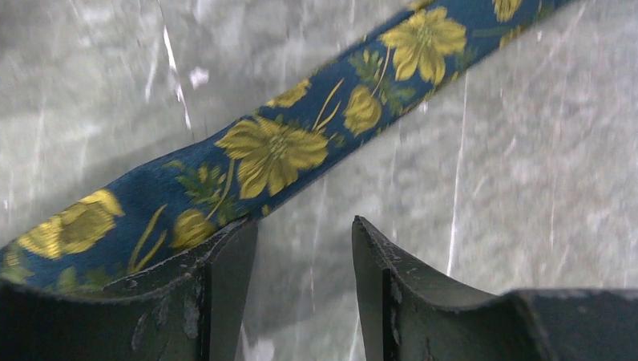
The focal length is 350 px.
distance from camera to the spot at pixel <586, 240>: 23 cm
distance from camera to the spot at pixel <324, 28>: 16 cm
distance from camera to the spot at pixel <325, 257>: 17 cm
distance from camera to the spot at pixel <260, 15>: 15 cm
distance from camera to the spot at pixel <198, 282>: 8 cm
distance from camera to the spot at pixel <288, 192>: 16 cm
